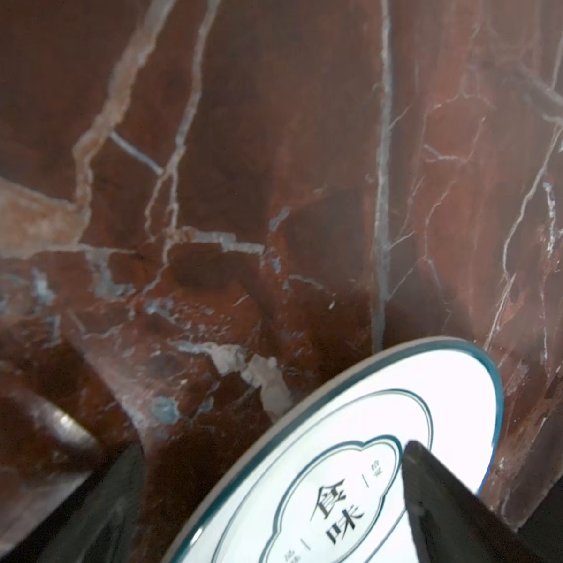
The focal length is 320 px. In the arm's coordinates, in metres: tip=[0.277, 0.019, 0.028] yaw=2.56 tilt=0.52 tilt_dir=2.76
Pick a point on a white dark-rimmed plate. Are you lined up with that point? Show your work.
White dark-rimmed plate: at (308, 499)
Where the gripper would land: (237, 414)
Error right in the picture ≈ 0.028 m
Error up in the picture ≈ -0.052 m
Picture right, in the arm's axes = (cos(yaw), sin(yaw)) = (cos(2.56), sin(2.56)) = (-0.836, 0.549)
Picture up, in the arm's axes = (-sin(yaw), cos(yaw)) = (-0.549, -0.836)
Move = error right × picture right + error up × picture up = 0.028 × (-0.836, 0.549) + (-0.052) × (-0.549, -0.836) = (0.005, 0.059) m
New position = tip + move = (0.277, 0.019) + (0.005, 0.059) = (0.282, 0.078) m
Length of the move = √(0.005² + 0.059²) = 0.059 m
Lined up (within 0.02 m)? 0.059 ≥ 0.02, so no
